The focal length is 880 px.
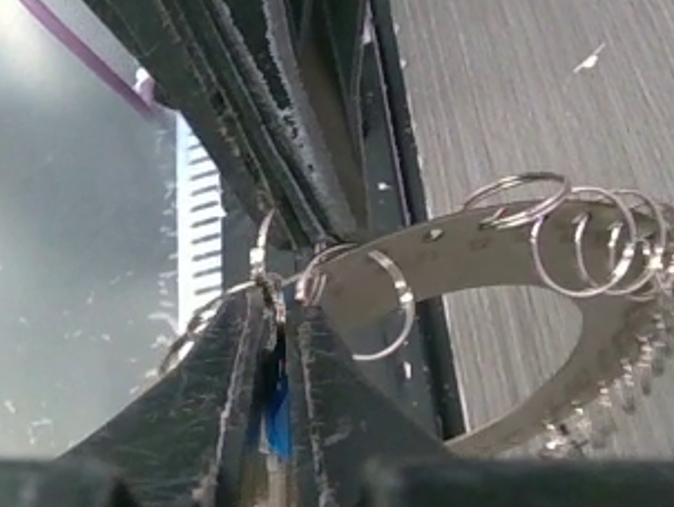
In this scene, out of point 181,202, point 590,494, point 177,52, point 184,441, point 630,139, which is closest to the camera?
point 590,494

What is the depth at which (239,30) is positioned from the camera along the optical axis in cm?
13.6

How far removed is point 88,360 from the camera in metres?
0.472

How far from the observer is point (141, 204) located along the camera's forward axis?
1.681ft

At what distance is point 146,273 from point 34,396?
0.090 metres

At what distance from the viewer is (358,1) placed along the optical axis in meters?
0.169

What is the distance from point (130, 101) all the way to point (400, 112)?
0.178 meters

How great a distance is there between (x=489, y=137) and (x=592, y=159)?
0.055m

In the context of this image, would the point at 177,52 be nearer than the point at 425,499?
No

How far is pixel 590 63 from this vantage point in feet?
1.546

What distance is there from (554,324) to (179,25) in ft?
1.010

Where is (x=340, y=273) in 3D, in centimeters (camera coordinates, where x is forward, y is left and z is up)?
(17.1, 0.0, -0.4)

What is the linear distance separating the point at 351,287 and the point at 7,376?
36.6 centimetres

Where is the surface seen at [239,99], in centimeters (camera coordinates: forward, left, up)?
(14.5, 1.6, 2.6)

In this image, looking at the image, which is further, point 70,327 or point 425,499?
point 70,327

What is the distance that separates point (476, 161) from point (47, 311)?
0.255 metres

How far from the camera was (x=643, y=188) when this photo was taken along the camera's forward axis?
429mm

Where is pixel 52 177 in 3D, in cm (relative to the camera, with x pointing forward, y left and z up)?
(54.4, 18.1, 4.8)

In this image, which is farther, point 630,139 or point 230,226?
point 230,226

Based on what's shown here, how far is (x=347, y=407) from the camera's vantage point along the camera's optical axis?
0.317 ft

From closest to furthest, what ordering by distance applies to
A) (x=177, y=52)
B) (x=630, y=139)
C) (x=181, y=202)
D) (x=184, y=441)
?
(x=184, y=441) < (x=177, y=52) < (x=630, y=139) < (x=181, y=202)

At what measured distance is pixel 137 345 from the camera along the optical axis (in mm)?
468

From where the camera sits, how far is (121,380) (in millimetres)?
460
